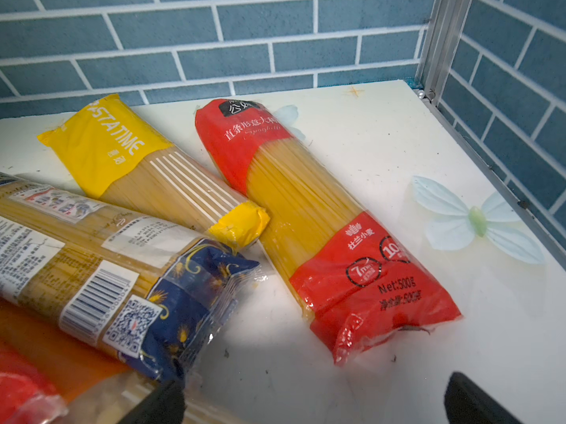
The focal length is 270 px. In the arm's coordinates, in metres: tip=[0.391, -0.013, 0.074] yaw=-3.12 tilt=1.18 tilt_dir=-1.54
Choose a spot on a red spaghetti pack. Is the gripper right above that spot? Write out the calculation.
Red spaghetti pack: pixel (364, 291)
Spot straight below the gripper: (310, 423)
Error right in the image ≈ 0.032 m
Error up in the image ≈ 0.052 m
Image right, in the arm's axes = (cos(yaw), sin(yaw)) = (cos(-3.12), sin(-3.12)) = (-1.000, -0.022)
Image up, in the arm's axes = (-sin(yaw), cos(yaw)) = (0.022, -1.000)
Move = error right * image right + error up * image up = 0.032 * (-1.000, -0.022) + 0.052 * (0.022, -1.000) = (-0.031, -0.053) m
Target = tip + move = (0.391, -0.013) + (-0.031, -0.053) = (0.360, -0.066) m
Length of the move = sqrt((-0.031)^2 + (-0.053)^2) = 0.061 m
Lined up (within 0.02 m)? 0.061 >= 0.02, so no
